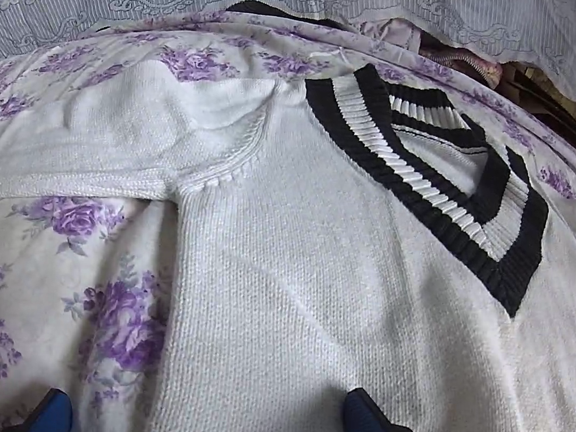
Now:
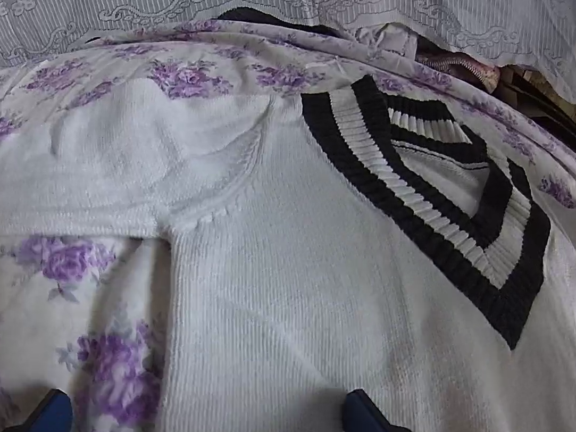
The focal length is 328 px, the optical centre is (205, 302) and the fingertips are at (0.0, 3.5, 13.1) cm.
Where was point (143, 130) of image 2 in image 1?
[154, 105]
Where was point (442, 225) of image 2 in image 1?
[441, 201]
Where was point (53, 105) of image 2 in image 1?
[65, 85]
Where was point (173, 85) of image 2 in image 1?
[182, 69]
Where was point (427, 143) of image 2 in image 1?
[426, 128]
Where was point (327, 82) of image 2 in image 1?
[330, 69]
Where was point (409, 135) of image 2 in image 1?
[409, 121]
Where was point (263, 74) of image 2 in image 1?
[269, 61]
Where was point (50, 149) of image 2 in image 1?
[62, 123]
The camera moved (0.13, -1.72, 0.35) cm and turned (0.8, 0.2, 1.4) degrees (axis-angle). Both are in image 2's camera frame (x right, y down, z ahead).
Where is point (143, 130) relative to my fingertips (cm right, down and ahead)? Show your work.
Same point in image 1: (154, 105)
Lens distortion: too large to triangulate
Depth ≈ 18.0 cm
Right of the camera ≈ -3.8 cm
Down from the camera ≈ -10.6 cm
Offset = (right, down, depth) − fingertips = (-3.8, -10.6, 18.0) − (0.0, 3.5, 13.1) = (-3.8, -14.1, 4.9) cm
Would the fingertips close on that exact spot? no
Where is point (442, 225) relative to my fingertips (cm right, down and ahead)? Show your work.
Same point in image 1: (441, 201)
Lens distortion: too large to triangulate
Depth ≈ 15.5 cm
Right of the camera ≈ 14.2 cm
Down from the camera ≈ -4.6 cm
Offset = (right, down, depth) − fingertips = (14.2, -4.6, 15.5) − (0.0, 3.5, 13.1) = (14.2, -8.1, 2.4) cm
Would the fingertips close on that exact spot? no
